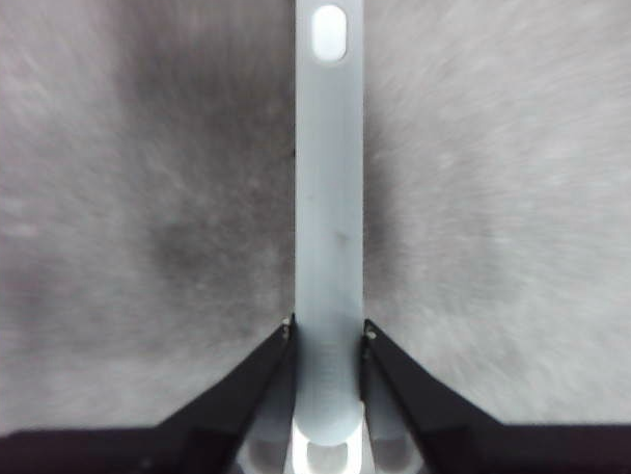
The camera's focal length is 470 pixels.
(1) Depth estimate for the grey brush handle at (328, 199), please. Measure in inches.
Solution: 5 in.
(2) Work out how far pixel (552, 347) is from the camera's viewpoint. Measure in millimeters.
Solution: 199 mm from the camera.
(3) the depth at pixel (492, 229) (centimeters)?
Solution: Approximately 20 cm.
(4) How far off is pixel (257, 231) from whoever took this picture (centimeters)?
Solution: Around 19 cm.
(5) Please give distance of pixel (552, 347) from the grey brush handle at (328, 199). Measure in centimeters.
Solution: approx 14 cm
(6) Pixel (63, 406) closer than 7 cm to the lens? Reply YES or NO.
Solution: NO
